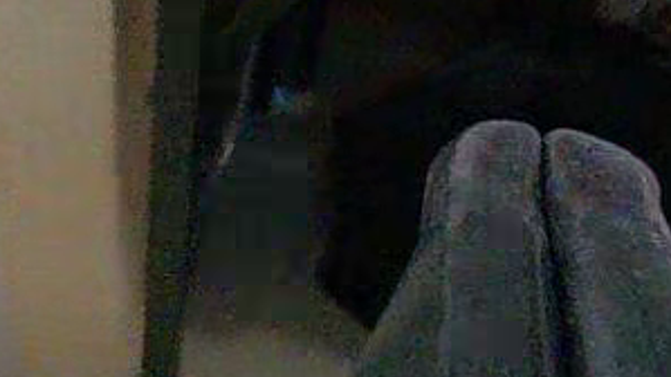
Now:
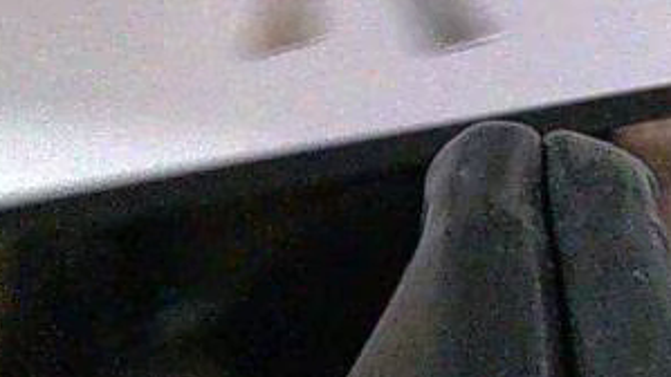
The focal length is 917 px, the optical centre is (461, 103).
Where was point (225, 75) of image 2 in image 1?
out of view
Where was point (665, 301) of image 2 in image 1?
on the gripper
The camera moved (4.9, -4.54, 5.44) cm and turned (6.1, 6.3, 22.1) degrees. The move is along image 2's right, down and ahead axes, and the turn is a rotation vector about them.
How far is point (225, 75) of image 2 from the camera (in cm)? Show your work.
Match in image 1: out of view, so can't triangulate
Estimated depth ≈ 35.4 cm
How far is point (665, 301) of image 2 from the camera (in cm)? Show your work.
Match in image 1: it moves with the camera, so can't triangulate
Estimated depth ≈ 6.7 cm
